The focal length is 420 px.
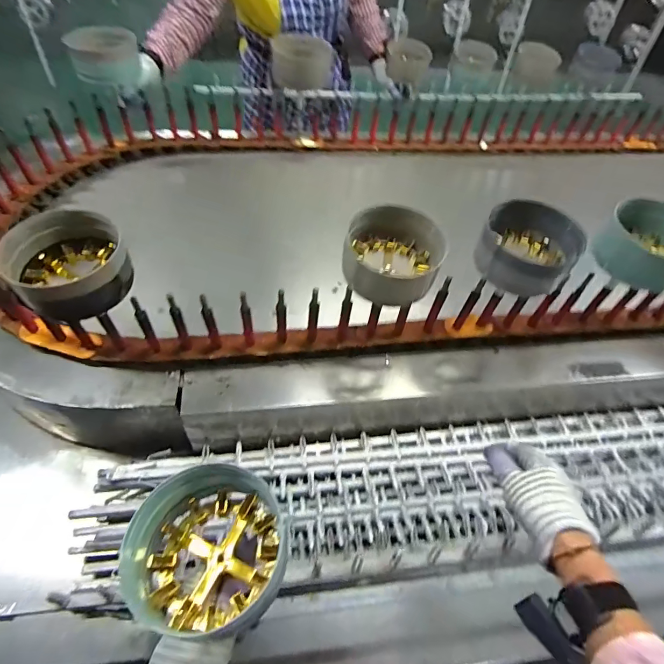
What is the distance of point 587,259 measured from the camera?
0.683m

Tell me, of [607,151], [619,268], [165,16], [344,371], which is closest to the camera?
[619,268]

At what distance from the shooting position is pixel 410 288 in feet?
1.953

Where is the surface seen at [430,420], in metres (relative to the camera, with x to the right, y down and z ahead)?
(0.186, 0.167, 0.788)

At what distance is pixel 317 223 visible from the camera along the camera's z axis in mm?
1288

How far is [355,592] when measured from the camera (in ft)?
2.246

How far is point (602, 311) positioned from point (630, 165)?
2.107 feet

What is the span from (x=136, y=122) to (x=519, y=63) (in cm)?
119.7

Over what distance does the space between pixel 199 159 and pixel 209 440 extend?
745mm

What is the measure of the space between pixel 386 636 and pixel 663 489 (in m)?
0.557

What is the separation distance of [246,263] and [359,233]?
77.0 cm

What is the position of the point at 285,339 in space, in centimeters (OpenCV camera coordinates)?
(-8.1, 1.3, 72.5)

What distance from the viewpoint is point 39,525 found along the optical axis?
722mm

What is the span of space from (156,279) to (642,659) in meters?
1.199

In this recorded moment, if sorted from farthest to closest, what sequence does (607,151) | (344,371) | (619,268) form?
1. (607,151)
2. (344,371)
3. (619,268)

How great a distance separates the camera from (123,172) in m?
1.049

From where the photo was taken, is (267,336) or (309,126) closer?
(267,336)

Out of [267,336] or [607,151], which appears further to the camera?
[607,151]

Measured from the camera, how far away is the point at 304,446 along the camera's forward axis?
73.9 cm

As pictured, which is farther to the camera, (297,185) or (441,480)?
(297,185)

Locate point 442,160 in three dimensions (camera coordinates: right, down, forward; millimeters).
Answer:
(320, -499, 1215)

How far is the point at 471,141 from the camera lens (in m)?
1.182

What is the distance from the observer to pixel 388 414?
79.5 centimetres
